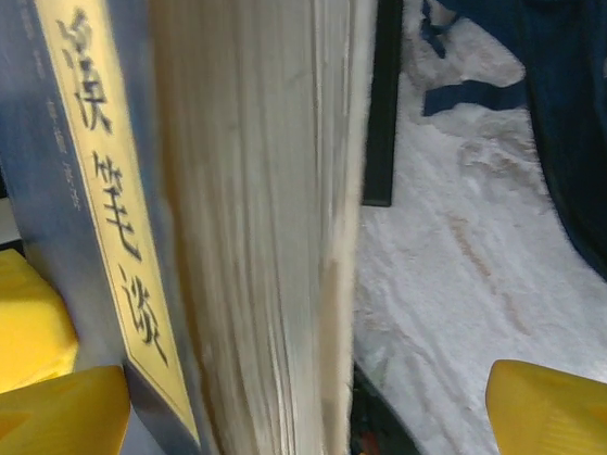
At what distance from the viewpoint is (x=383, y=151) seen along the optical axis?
0.455 meters

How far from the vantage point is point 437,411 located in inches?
15.63

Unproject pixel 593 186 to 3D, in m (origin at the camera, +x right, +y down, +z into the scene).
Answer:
(0.156, -0.022, 0.225)

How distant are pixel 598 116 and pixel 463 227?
0.557ft

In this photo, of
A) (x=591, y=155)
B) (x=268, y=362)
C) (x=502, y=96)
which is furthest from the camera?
(x=502, y=96)

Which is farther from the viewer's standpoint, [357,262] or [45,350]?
[357,262]

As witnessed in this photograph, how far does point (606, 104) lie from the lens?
20.6cm

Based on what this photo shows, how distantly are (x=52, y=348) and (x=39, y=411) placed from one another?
0.170ft

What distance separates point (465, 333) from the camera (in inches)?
14.45

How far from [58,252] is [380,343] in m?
0.423

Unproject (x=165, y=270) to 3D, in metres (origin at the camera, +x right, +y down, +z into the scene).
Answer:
(-0.020, 0.006, 0.061)

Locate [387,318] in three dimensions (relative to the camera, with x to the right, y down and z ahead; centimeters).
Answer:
(9.3, 10.1, 47.2)

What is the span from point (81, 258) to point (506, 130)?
1.072ft

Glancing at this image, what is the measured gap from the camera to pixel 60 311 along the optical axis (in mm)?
116

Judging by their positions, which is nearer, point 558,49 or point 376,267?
point 558,49

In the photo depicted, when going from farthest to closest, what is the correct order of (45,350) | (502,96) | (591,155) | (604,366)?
(502,96), (604,366), (591,155), (45,350)

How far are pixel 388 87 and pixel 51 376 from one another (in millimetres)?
415

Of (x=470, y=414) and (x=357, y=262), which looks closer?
(x=470, y=414)

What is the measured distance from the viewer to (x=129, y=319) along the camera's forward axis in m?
0.078

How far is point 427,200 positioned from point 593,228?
206 millimetres

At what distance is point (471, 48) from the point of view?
1.185ft

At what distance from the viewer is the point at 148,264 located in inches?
2.51

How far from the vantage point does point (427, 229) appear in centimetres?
41.3
